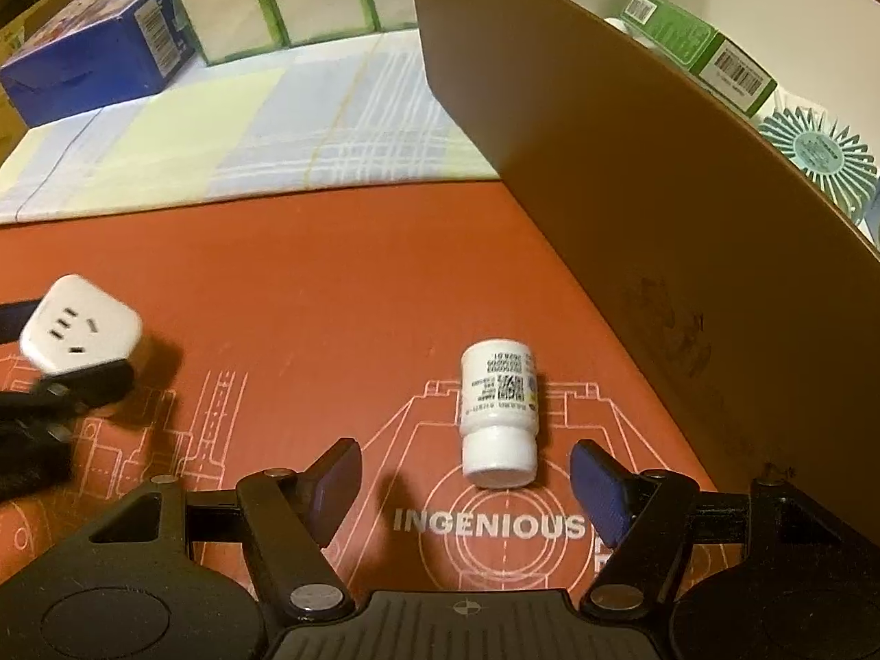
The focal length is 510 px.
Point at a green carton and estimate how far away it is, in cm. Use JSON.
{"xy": [694, 45], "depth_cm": 22.2}
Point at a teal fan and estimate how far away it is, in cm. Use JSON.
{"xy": [817, 155], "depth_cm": 17.5}
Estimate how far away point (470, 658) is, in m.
0.047
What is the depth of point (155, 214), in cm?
28.1
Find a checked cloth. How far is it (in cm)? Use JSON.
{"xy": [249, 148], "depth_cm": 29.9}
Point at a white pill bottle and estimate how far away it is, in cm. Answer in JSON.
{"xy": [499, 415], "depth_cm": 16.5}
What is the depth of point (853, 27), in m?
0.208
